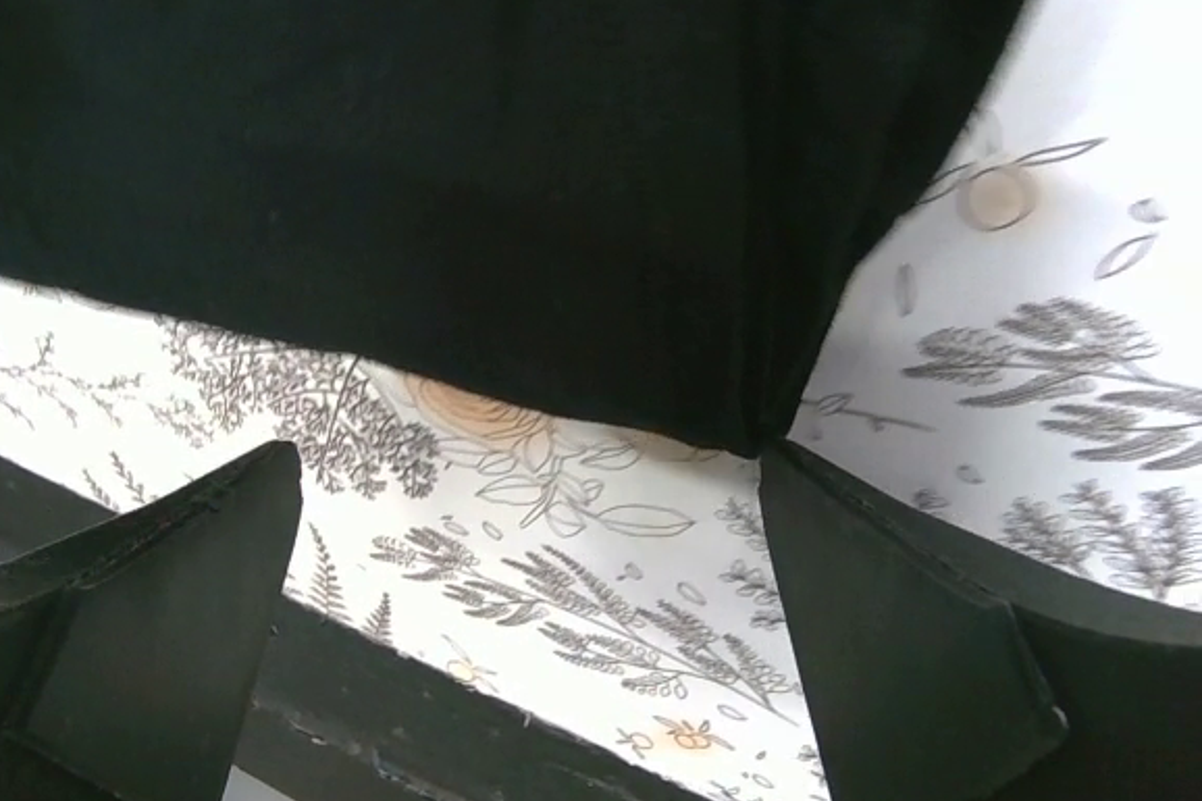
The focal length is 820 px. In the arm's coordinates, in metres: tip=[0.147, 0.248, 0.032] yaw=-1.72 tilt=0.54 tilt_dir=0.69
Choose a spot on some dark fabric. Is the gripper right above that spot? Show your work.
Dark fabric: pixel (552, 127)
Where the gripper would land: (566, 411)
Offset right in the picture ~ -0.002 m
Offset up in the picture ~ 0.057 m
Picture right, in the arm's axes = (cos(yaw), sin(yaw)) = (cos(-1.72), sin(-1.72)) = (-0.149, -0.989)
Picture up, in the arm's axes = (-sin(yaw), cos(yaw)) = (0.989, -0.149)
Move = offset right * picture right + offset up * picture up = -0.002 * (-0.149, -0.989) + 0.057 * (0.989, -0.149) = (0.057, -0.007) m
Target = tip + move = (0.147, 0.248) + (0.057, -0.007) = (0.204, 0.241) m
Distance to move = sqrt(0.057**2 + (-0.007)**2) = 0.057 m
Lined up (within 0.02 m)? 0.057 >= 0.02, so no
